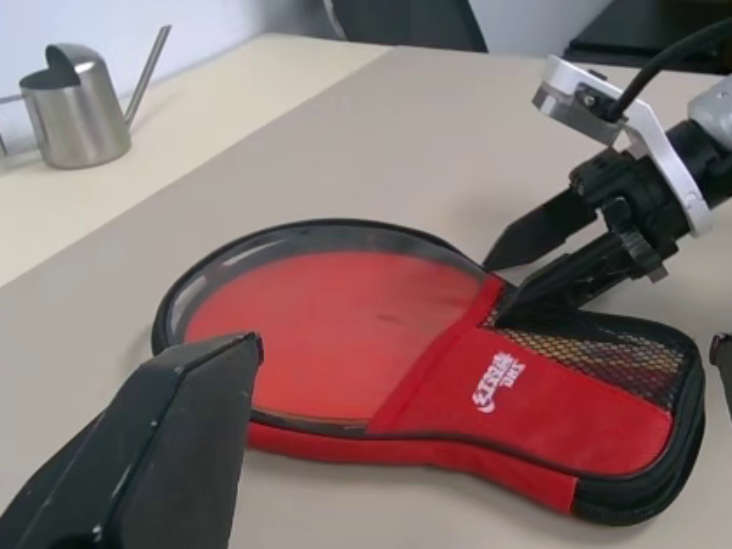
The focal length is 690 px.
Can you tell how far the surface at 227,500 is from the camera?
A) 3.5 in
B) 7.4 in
A
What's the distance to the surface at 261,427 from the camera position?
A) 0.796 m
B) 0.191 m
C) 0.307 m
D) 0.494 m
C
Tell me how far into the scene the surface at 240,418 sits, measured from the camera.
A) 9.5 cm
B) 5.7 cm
A
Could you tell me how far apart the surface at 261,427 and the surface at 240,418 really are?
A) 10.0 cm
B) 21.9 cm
B
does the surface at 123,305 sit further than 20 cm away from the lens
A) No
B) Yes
B
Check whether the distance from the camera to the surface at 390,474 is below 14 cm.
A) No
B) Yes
A
